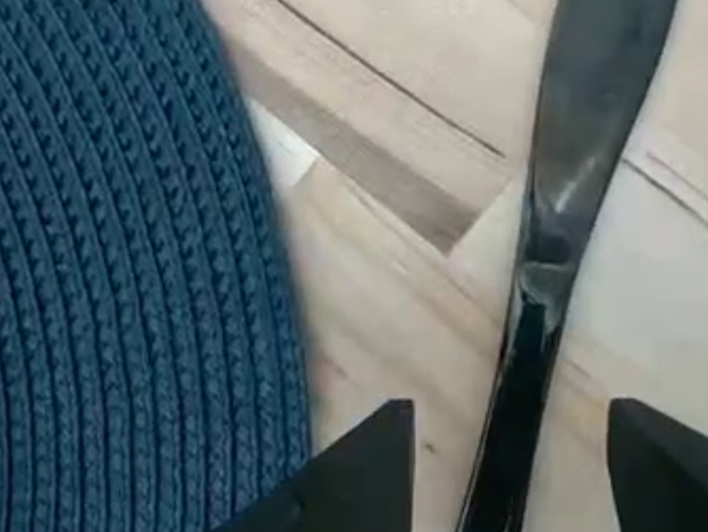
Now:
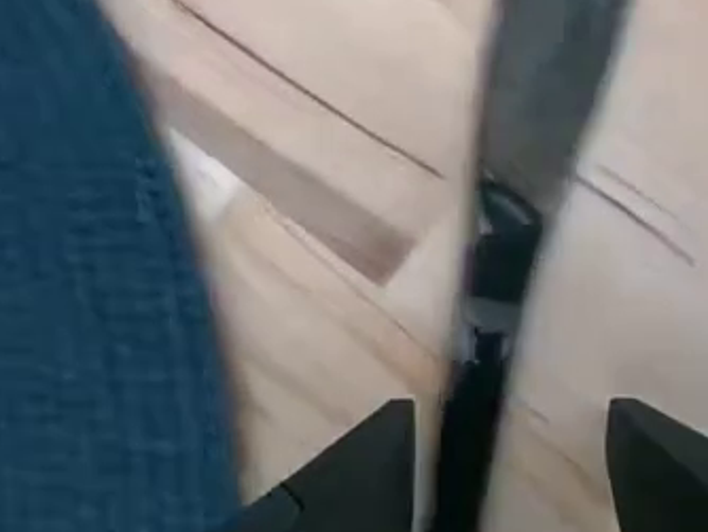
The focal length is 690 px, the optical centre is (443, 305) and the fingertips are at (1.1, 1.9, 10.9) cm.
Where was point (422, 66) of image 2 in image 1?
[491, 55]
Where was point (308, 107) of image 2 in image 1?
[384, 89]
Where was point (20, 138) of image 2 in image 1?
[113, 107]
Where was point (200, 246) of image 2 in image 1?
[279, 211]
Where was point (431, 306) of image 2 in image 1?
[491, 271]
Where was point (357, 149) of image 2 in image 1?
[427, 129]
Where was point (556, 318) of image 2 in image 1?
[603, 289]
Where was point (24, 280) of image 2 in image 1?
[114, 237]
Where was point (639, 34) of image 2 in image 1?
[686, 36]
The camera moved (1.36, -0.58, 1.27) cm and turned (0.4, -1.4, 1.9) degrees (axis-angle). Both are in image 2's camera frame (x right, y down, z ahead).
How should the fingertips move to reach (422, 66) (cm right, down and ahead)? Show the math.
In image 1: (491, 55)
Lens distortion: small
Without the rotation = (491, 55) rotated by (-0.4, 1.4, -1.9) degrees = (500, 58)
Parallax in x = 500 - 422 = 78 px
Pixels from centre = 500 - 443 = 57 px
Depth = (focal length * move right - pixels from centre * move ahead) / parallax = (690 * 1.36 - 57 * 1.27) / 78 = (938.4 - 72.39) / 78 = 866.01 / 78 = 11.1 cm
Right of the camera = (x - centre x) * depth / focal length = (422 - 443) * 11.1 / 690 = -0.3 cm
Down from the camera = (y - centre y) * depth / focal length = (66 - 305) * 11.1 / 690 = -3.8 cm
Offset = (right, down, depth) - fingertips = (-0.3, -3.8, 11.1) - (1.1, 1.9, 10.9) = (-1.4, -5.7, 0.2) cm
Between the fingers? no
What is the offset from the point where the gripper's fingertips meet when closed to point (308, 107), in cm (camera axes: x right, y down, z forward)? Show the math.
In image 1: (384, 89)
Lens distortion: small
Without the rotation = (384, 89) rotated by (-0.4, 1.4, -1.9) degrees = (394, 96)
Parallax in x = 394 - 308 = 86 px
Pixels from centre = 394 - 443 = -49 px
Depth = (focal length * move right - pixels from centre * move ahead) / parallax = (690 * 1.36 - (-49) * 1.27) / 86 = (938.4 - (-62.23)) / 86 = 1000.63 / 86 = 11.6 cm
Right of the camera = (x - centre x) * depth / focal length = (308 - 443) * 11.6 / 690 = -2.3 cm
Down from the camera = (y - centre y) * depth / focal length = (107 - 305) * 11.6 / 690 = -3.3 cm
Offset = (right, down, depth) - fingertips = (-2.3, -3.3, 11.6) - (1.1, 1.9, 10.9) = (-3.4, -5.2, 0.7) cm
Between the fingers? no
